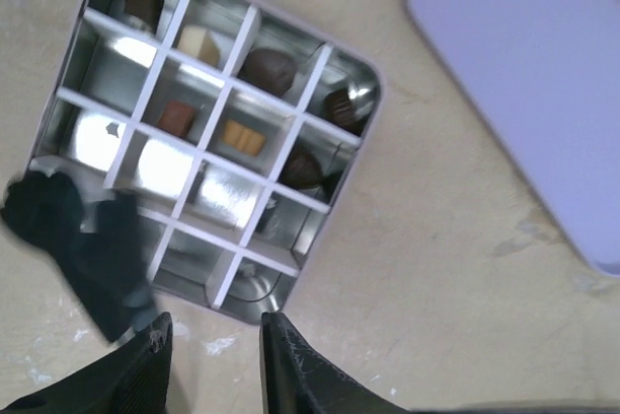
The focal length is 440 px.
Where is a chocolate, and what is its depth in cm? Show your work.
Pixel: (177, 116)
Edge pixels: (170, 133), (184, 103)
Size in the image = √((184 − 170)² + (133 − 103)²) = 33 px
Physical size ≈ 2.0 cm
Distance from the camera = focal length × physical size / size in the image = 440 × 2.0 / 33 = 26.7 cm
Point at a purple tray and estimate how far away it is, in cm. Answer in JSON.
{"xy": [550, 60], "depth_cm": 31.8}
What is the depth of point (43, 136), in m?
0.25
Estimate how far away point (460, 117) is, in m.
0.32
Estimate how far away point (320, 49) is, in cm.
25.9
